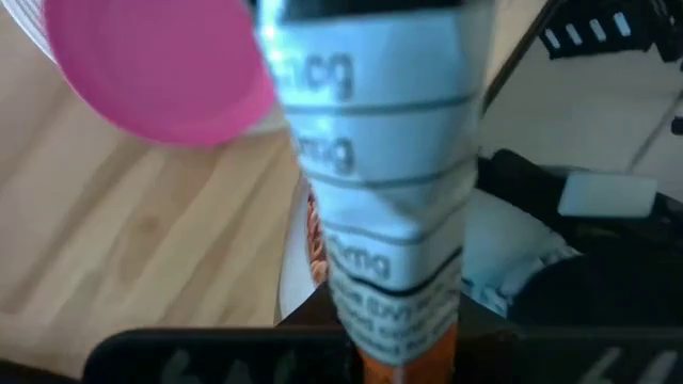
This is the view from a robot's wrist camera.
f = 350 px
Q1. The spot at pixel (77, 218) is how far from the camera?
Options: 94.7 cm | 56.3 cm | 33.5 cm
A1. 33.5 cm

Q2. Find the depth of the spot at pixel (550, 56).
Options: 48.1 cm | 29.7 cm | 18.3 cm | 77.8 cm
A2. 77.8 cm

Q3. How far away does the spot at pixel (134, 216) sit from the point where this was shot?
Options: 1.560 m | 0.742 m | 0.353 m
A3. 0.353 m

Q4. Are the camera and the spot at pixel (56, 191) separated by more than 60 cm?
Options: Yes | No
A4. No

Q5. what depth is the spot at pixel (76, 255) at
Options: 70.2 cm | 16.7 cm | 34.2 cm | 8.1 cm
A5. 34.2 cm

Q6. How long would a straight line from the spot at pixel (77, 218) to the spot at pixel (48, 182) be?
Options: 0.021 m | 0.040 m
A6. 0.040 m

